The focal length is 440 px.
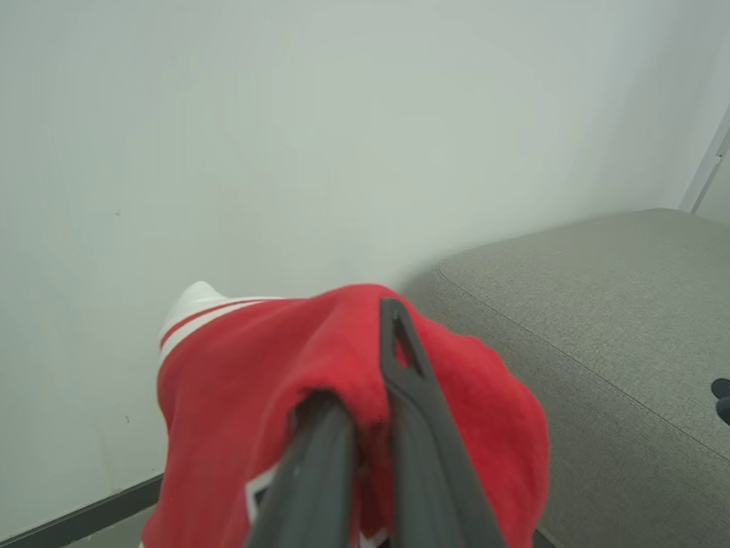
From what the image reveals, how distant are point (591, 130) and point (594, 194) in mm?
223

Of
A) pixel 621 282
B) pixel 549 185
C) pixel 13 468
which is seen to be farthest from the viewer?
pixel 549 185

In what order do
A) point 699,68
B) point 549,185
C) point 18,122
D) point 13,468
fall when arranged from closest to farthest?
point 18,122 → point 13,468 → point 549,185 → point 699,68

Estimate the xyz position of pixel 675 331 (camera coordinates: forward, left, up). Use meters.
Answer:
(0.531, -0.408, -0.074)

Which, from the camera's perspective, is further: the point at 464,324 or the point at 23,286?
the point at 464,324

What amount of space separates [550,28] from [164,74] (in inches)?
22.27

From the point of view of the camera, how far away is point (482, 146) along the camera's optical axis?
68.5cm

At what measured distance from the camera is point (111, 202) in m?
0.40

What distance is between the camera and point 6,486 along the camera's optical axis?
0.45 meters

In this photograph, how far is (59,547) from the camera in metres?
0.51

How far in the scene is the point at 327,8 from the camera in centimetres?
43.6

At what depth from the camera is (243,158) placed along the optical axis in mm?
456

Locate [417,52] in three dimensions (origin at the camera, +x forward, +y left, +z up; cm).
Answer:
(52.6, -6.7, 26.9)

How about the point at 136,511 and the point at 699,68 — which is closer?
the point at 136,511

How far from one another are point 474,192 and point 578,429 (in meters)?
0.41

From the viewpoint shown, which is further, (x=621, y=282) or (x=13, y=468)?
(x=621, y=282)

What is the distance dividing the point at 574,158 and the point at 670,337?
0.48 metres

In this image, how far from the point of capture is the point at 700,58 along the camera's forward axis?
1011mm

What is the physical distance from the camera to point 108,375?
1.555ft

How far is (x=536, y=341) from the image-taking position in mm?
523

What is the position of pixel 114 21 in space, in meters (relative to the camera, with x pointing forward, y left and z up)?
(0.337, 0.194, 0.197)

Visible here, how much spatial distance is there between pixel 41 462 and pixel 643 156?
1380 mm

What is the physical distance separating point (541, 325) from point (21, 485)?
2.122ft
